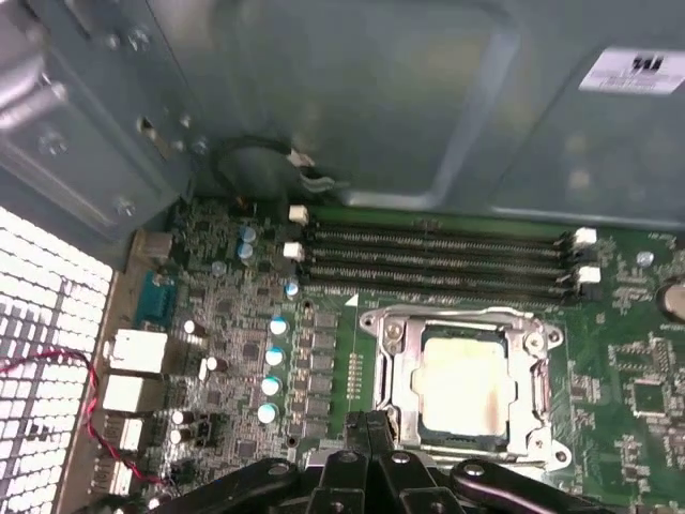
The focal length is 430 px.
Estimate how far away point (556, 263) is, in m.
0.222
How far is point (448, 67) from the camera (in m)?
0.139
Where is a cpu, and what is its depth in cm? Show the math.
Position in the image: (461, 383)
Endpoints: (460, 337), (460, 435)
Size in pixels = 435 - 337 = 98 px
Actual size: about 4.4 cm
Depth = focal length * actual size / size in pixels = 430 * 4.4 / 98 = 19.3 cm
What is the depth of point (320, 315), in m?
0.214
